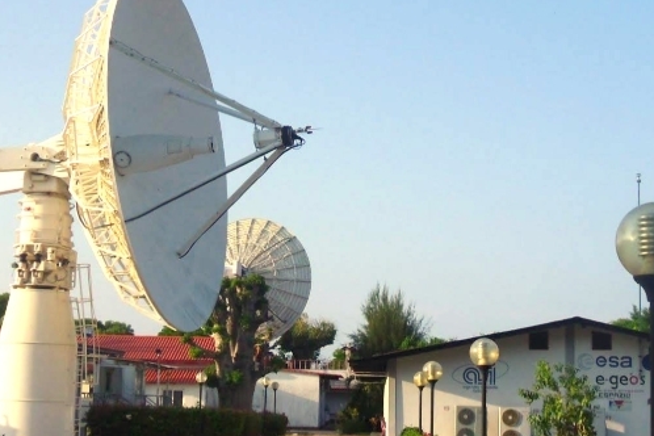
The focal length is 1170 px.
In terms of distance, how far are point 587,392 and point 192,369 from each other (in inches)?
1606

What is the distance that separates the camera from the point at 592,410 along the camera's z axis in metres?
29.2

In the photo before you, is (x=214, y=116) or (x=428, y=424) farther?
(x=428, y=424)

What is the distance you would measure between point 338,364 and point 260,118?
59322 millimetres

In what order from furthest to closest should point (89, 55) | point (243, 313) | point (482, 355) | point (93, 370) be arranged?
point (243, 313) → point (93, 370) → point (89, 55) → point (482, 355)

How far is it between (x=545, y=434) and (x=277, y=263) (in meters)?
22.6

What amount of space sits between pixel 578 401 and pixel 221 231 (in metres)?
9.45

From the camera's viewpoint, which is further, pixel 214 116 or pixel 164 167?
pixel 214 116

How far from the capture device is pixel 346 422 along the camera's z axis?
58892 mm

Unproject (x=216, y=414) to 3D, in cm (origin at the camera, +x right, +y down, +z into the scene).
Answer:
(-354, 626, 3719)

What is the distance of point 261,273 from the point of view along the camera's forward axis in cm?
4828

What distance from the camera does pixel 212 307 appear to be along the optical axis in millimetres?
24472

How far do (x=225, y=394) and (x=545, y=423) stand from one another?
69.9 feet

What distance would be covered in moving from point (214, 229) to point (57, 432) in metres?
5.50

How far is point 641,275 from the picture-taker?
8.20 meters

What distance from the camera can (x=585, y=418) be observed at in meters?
27.4

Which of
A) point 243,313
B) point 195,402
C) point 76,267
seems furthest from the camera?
point 195,402

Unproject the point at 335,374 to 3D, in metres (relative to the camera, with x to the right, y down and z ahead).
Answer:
(0.50, 9.29, 69.25)

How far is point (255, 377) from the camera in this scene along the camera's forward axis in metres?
47.4

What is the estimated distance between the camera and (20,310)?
24.5m

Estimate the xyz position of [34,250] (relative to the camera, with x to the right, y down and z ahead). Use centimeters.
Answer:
(-620, 68, 2460)

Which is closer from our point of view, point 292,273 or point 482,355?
point 482,355

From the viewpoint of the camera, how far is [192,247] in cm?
2370
